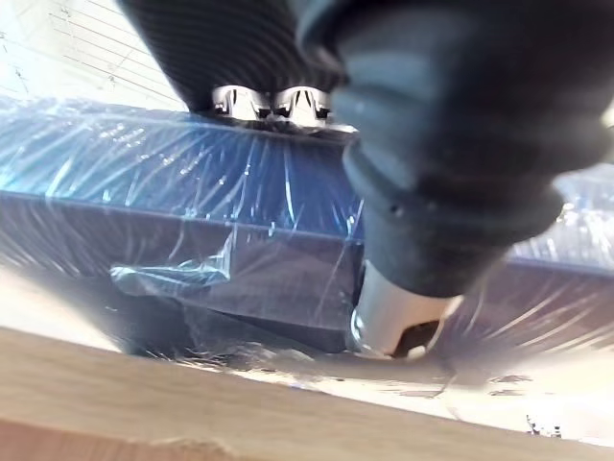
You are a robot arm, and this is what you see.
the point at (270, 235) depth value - 7cm
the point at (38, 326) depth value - 11cm
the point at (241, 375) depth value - 12cm
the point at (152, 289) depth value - 9cm
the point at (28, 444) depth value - 6cm
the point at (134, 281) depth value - 9cm
